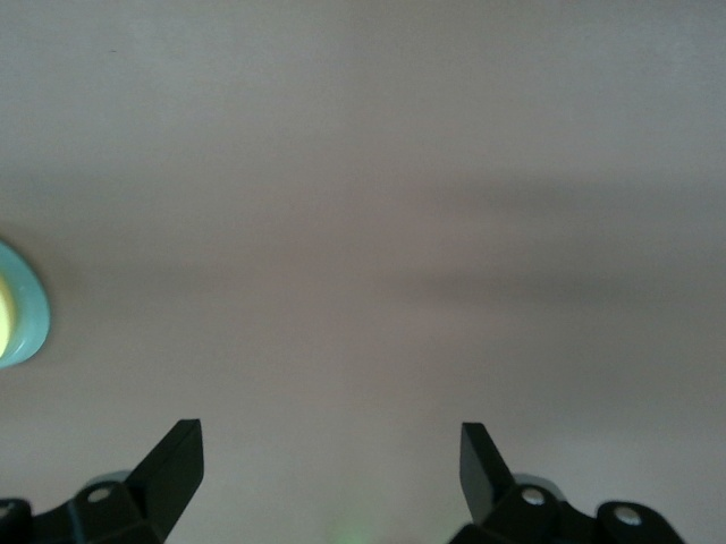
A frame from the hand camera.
Question: How far does the yellow plate seen at column 3, row 319 lie from the point of view of this shot? Measure in centimeters. Format: JSON
Answer: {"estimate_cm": 44.2}

Question: Let me check the distance from the point at column 540, row 337 to the yellow plate seen at column 3, row 319. Measure in centimeters. Format: JSON
Answer: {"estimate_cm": 57.2}

Question: Depth of the point at column 294, row 116 from the viewer? Measure in centimeters. Format: JSON
Answer: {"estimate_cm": 41.7}

Question: Can you tell how far the point at column 516, row 299 is from the camera? Measure in centimeters. Format: JSON
Answer: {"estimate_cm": 48.5}

